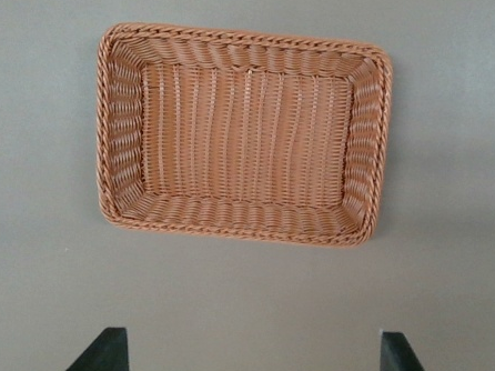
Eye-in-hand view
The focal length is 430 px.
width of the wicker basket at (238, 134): 0.242 m
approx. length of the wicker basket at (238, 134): 0.340 m
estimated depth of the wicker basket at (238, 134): 0.567 m
